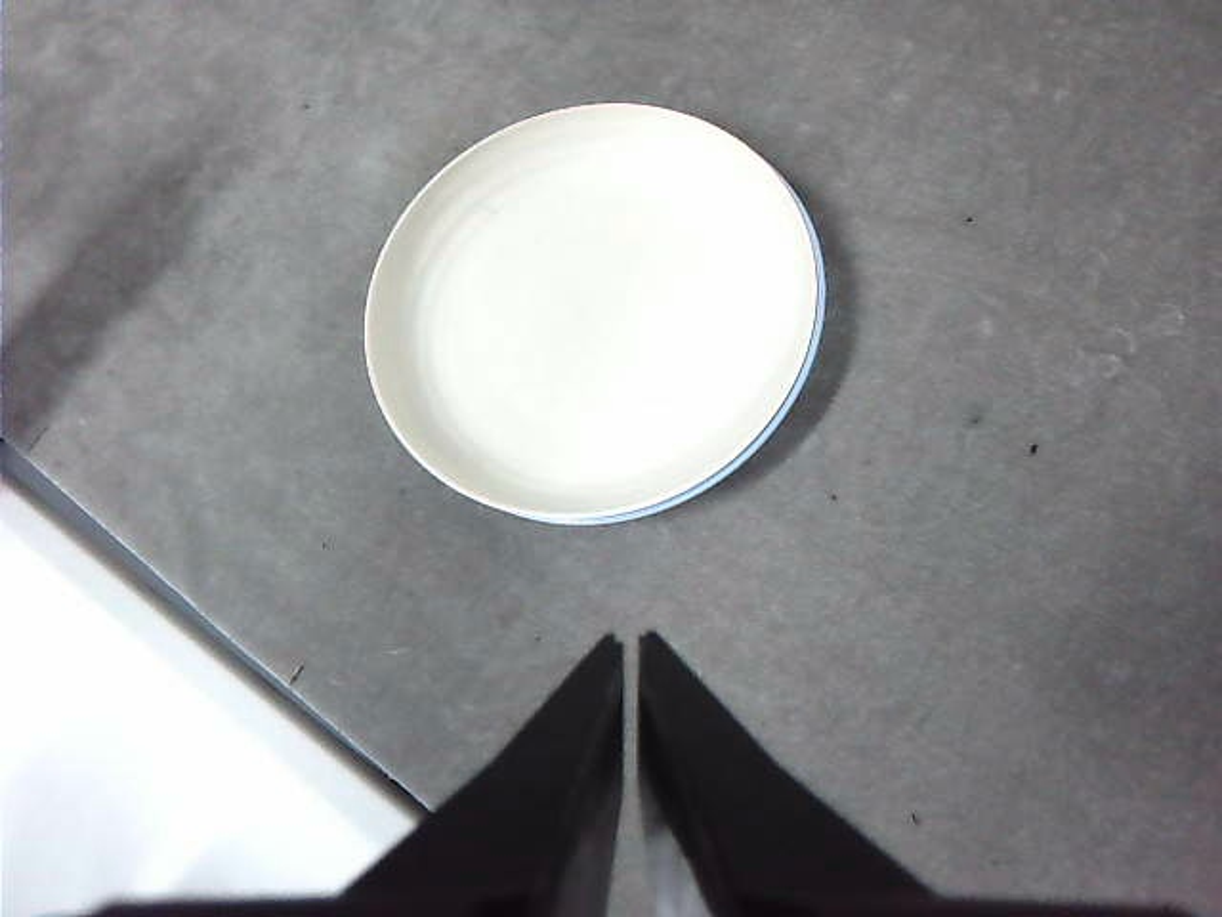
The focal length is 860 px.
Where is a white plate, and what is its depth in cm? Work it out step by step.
Position in the image: (596, 306)
Opposite edges: (497, 507), (691, 118)
Span in pixels = √((691 - 497)² + (507 - 118)²) = 435 px
Actual span ≈ 20.1 cm
Distance from the camera = focal length · actual span / span in pixels = 860 · 20.1 / 435 = 39.7 cm
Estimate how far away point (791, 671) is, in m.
0.339
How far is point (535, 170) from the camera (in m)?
0.432
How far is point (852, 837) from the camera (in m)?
0.074
